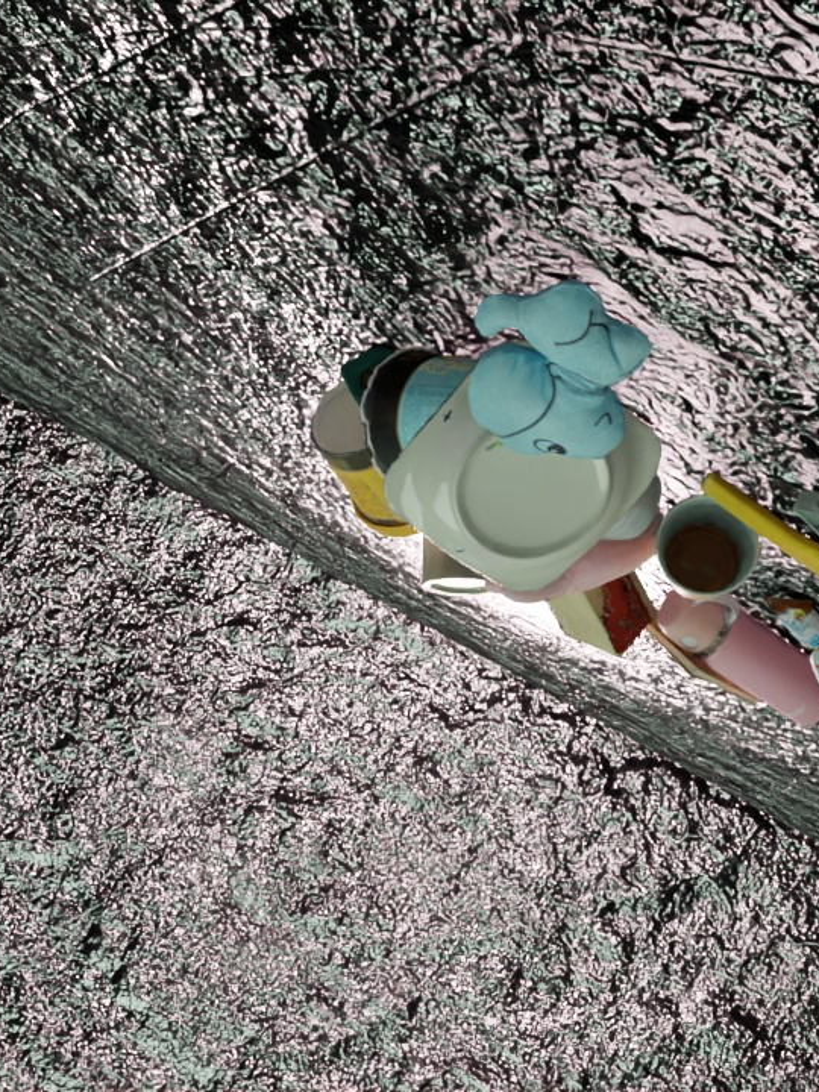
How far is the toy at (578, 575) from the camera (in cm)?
115.3
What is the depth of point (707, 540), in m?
1.064
